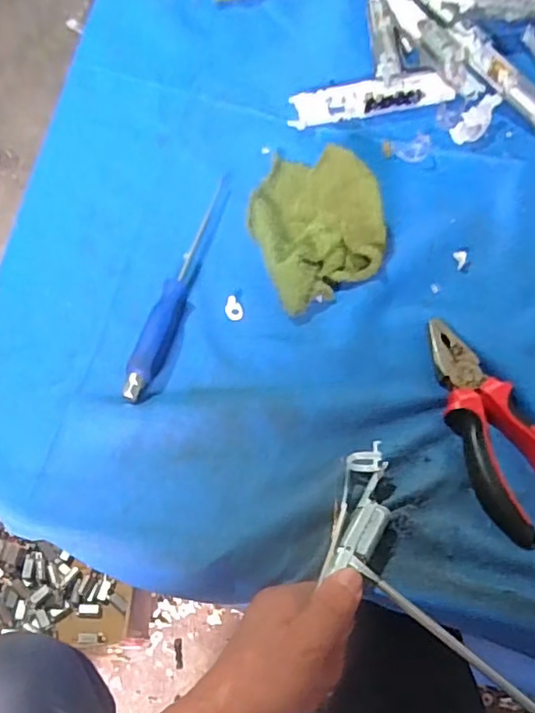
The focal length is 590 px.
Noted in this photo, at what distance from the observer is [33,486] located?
36.1 cm

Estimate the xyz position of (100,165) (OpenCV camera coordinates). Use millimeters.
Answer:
(-131, -134, 506)

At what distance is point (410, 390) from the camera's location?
0.41 m

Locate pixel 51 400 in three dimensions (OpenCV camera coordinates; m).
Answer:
(-0.146, 0.033, 0.396)

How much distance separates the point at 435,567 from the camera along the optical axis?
0.35 m

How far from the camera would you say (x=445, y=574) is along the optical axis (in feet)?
1.15

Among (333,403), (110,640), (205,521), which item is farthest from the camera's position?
(110,640)

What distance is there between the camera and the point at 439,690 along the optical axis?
433 millimetres

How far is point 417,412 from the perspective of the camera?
0.40m

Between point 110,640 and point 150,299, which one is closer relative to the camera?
point 150,299

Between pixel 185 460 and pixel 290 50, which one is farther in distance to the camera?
pixel 290 50

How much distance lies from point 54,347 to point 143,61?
27.8 cm

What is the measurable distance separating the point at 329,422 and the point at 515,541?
13.7cm

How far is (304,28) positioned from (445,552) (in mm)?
459

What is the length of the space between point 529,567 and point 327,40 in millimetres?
465

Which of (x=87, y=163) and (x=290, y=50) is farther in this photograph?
(x=290, y=50)

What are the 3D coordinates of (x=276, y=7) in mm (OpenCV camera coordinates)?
(2, -273, 609)

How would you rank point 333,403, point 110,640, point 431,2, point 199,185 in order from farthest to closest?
1. point 110,640
2. point 431,2
3. point 199,185
4. point 333,403

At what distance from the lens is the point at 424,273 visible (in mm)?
470

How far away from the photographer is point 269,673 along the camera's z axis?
0.27 meters

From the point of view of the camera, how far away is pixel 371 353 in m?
0.43

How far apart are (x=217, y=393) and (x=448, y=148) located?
0.28m

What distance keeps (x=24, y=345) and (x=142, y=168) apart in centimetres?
17.5
